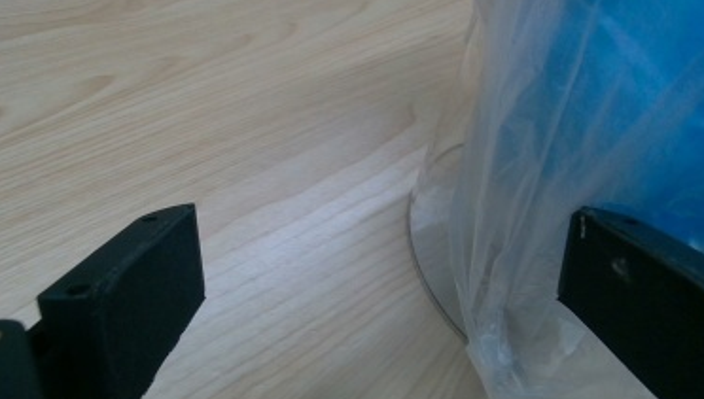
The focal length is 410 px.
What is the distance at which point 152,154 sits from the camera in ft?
0.598

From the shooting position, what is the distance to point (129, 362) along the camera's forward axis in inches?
2.59

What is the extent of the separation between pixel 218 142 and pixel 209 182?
0.024 m

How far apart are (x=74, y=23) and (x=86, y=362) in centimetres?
23.4

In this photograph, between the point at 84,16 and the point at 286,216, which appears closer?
the point at 286,216

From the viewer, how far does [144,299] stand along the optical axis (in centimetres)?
7.0

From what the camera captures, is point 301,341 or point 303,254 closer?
point 301,341

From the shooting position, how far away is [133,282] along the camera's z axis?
0.219ft

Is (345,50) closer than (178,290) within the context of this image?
No

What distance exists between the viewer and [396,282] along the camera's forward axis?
170mm

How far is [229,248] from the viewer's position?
165mm

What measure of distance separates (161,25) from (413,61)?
15.4cm

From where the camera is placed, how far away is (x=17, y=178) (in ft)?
0.531

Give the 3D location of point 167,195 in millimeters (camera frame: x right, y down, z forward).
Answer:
(-79, -2, 172)

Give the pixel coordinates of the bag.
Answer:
(544, 208)

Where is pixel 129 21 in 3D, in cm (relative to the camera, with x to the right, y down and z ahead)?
(-12.9, -10.3, 23.2)

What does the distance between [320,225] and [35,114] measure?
0.141 meters

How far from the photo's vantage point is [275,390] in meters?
0.139
